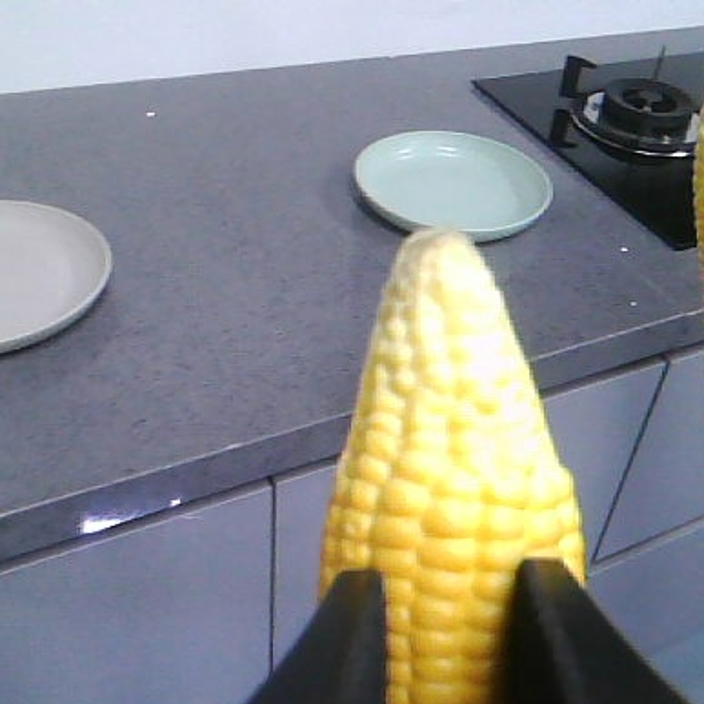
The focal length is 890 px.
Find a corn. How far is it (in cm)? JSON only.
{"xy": [455, 490], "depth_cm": 11.1}
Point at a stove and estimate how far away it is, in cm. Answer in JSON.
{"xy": [621, 122], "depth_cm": 107.3}
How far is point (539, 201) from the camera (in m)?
0.92
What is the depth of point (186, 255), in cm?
78.9
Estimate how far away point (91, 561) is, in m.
0.65
